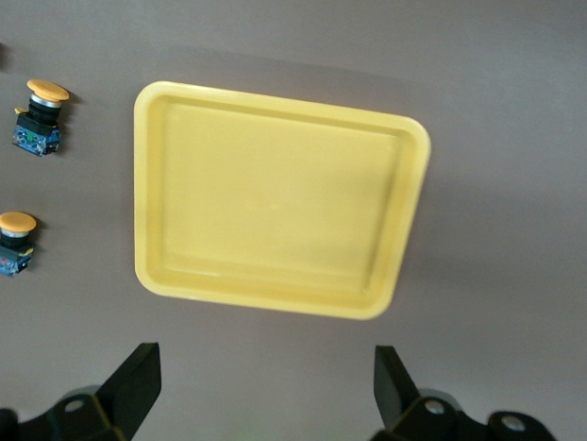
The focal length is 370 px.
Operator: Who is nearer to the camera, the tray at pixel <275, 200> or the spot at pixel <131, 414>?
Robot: It looks like the spot at pixel <131, 414> is nearer.
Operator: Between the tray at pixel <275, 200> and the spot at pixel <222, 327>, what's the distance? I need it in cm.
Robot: Close to 20.3 centimeters.
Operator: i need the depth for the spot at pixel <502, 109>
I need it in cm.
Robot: The depth is 42.1 centimeters.
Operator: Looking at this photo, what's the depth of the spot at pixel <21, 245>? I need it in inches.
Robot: Roughly 18.2 inches.
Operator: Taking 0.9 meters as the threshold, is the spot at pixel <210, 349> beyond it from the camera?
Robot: No
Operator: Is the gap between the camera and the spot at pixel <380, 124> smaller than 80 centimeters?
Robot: Yes
